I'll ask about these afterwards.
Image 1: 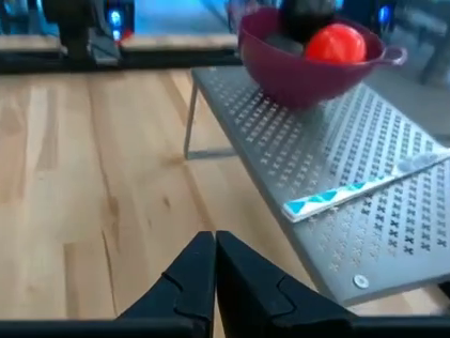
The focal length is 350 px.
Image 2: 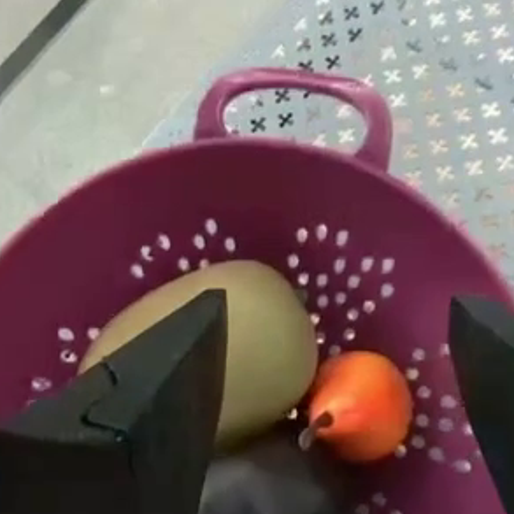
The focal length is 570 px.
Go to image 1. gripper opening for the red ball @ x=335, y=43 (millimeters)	53
